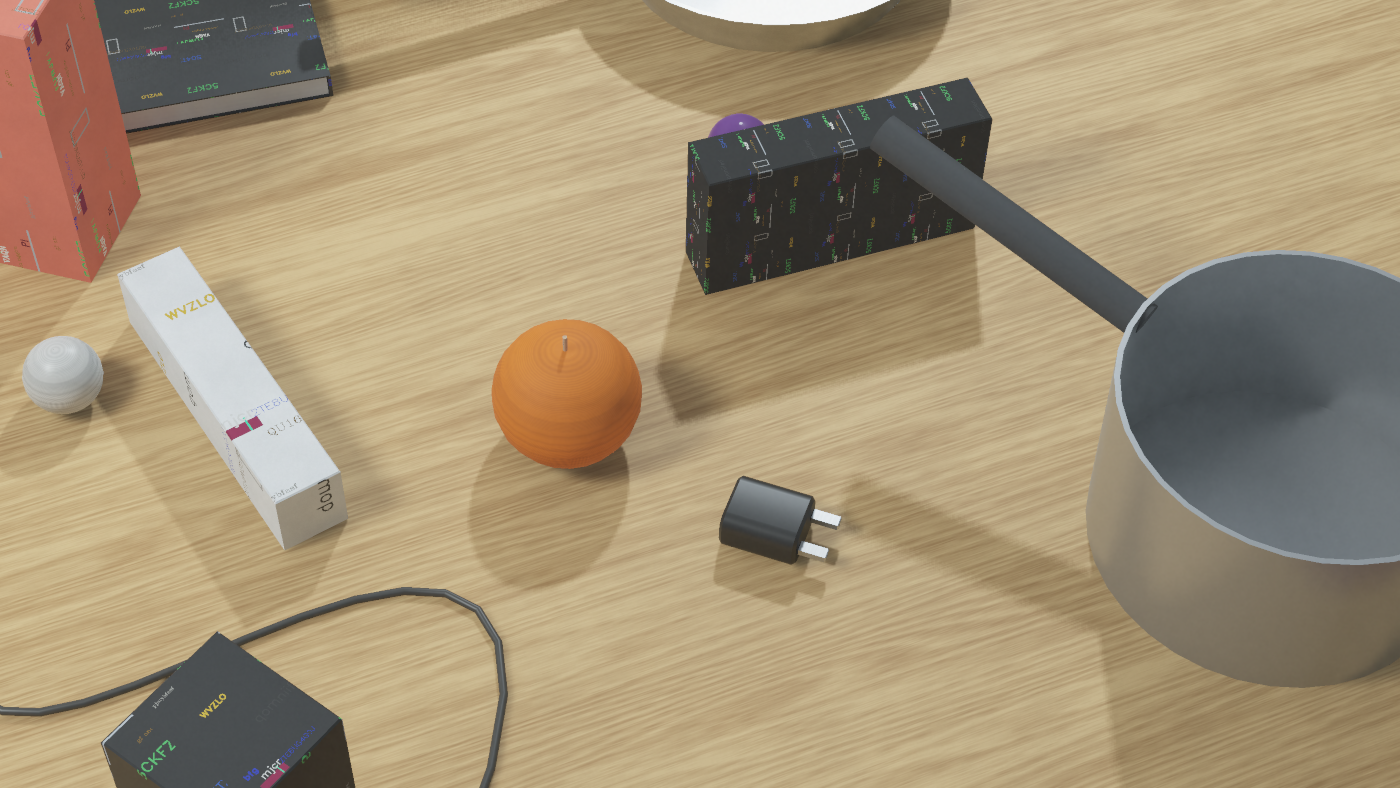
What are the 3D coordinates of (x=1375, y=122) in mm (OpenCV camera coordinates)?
(419, -169, 1448)

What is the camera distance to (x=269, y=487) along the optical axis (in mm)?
1203

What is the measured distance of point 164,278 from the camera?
50.81 inches

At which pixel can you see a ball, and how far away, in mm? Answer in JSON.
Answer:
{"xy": [62, 375], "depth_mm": 1253}

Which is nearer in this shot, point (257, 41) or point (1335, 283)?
point (1335, 283)

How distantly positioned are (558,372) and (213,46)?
0.38 meters

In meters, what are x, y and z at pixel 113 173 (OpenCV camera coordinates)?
(-0.337, -0.127, 1.341)

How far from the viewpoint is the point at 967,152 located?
1328 millimetres

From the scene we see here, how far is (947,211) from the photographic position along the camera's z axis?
1.36 meters

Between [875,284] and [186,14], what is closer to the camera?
[875,284]

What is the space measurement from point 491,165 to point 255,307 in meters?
0.17

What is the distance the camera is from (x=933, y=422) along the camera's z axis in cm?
129.3

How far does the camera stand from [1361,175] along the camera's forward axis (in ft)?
4.66

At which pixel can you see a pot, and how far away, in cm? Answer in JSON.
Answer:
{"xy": [1239, 438], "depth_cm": 128.6}

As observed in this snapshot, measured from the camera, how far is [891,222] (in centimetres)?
135.4

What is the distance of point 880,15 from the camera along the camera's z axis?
1478mm

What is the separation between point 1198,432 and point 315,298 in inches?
19.87

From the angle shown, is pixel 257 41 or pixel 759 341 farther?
pixel 257 41

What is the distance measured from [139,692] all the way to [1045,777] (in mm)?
455
